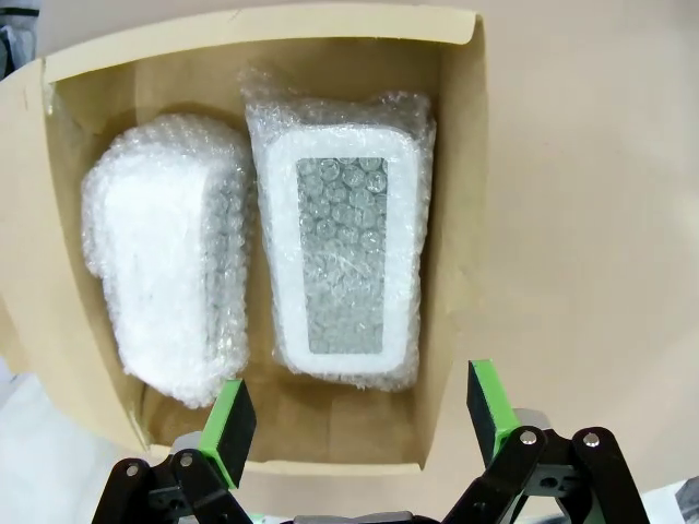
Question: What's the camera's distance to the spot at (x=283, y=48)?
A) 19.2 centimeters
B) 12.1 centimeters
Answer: A)

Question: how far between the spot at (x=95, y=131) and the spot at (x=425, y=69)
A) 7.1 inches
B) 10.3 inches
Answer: A)

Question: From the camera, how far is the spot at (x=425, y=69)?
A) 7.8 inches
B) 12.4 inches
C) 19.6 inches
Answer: A)

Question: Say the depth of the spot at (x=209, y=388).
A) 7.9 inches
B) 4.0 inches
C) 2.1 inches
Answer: A)

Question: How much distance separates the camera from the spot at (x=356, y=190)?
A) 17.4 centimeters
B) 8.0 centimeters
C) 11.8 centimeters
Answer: A)

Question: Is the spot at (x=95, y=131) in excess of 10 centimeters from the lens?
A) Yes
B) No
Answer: A)

